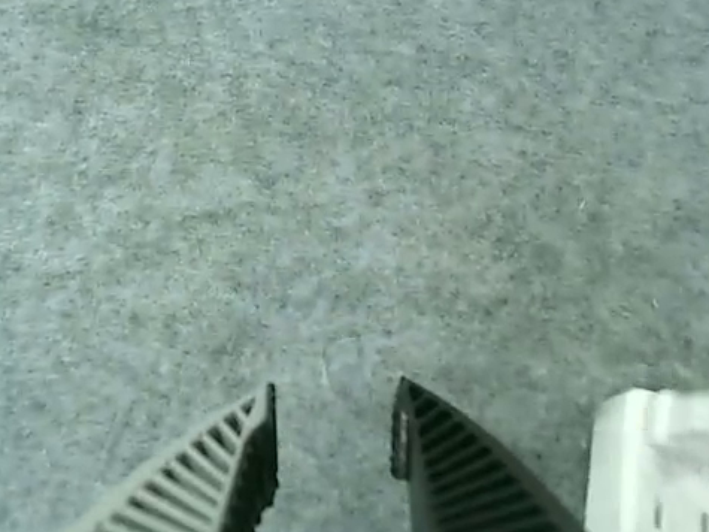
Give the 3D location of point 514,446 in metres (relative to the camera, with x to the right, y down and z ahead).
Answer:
(0.044, 0.049, 0.184)

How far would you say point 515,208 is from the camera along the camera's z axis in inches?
8.60

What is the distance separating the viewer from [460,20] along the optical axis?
25.2cm

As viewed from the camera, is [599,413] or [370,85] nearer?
[599,413]

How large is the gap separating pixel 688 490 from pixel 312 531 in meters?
0.092

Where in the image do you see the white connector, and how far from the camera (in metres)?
(660, 504), 0.156 metres

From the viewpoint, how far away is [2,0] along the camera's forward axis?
240 millimetres

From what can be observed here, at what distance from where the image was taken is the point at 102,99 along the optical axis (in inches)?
8.85

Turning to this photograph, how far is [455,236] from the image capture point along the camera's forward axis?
0.696 feet

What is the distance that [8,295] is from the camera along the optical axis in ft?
0.630

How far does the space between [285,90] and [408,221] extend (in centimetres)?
6.3

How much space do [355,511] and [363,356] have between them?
4.2cm

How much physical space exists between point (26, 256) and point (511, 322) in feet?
0.474

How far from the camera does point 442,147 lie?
0.227 metres

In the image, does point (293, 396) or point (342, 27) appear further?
point (342, 27)

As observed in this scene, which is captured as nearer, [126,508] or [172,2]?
[126,508]

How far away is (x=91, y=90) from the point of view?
226 millimetres

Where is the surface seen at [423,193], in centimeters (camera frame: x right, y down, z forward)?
(2.2, -2.3, 21.8)
